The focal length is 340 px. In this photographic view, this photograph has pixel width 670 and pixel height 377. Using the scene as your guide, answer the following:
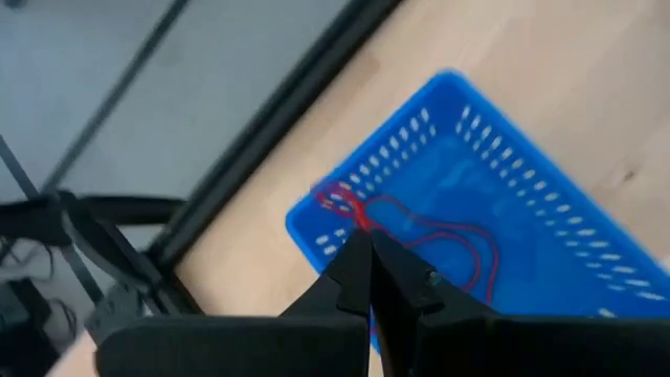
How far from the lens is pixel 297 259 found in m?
0.236

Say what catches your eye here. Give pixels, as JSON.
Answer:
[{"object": "red rubber band", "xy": [444, 235]}]

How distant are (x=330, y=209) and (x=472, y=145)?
8.9cm

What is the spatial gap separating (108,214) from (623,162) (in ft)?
1.130

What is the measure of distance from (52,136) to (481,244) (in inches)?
77.88

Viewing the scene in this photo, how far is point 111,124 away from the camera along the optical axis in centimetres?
143.4

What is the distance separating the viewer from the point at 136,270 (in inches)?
9.49

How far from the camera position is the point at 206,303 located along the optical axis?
257 mm

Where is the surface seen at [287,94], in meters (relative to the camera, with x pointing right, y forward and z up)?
(-0.033, 0.221, 0.063)

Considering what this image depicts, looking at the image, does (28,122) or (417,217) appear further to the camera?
(28,122)

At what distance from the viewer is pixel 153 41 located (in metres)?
1.368

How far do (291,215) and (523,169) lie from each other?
11.5 centimetres

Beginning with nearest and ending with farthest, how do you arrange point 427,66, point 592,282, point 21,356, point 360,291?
point 360,291
point 592,282
point 427,66
point 21,356

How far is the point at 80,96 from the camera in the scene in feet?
4.930

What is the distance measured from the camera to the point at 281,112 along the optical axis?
0.734 feet

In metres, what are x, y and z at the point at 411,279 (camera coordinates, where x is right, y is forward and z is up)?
(0.016, 0.072, -0.018)

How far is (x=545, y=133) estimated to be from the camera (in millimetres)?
190

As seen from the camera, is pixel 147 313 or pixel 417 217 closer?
pixel 417 217
